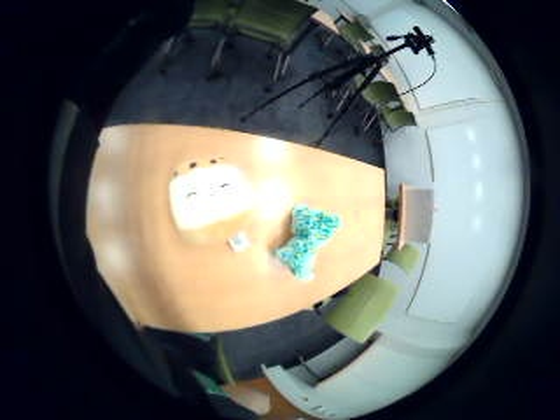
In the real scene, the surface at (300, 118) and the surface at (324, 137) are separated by 518mm, point to point.
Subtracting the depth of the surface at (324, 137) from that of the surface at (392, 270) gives 1176mm.
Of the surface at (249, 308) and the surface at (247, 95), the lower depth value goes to the surface at (249, 308).
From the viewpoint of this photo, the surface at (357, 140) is 1618mm away.
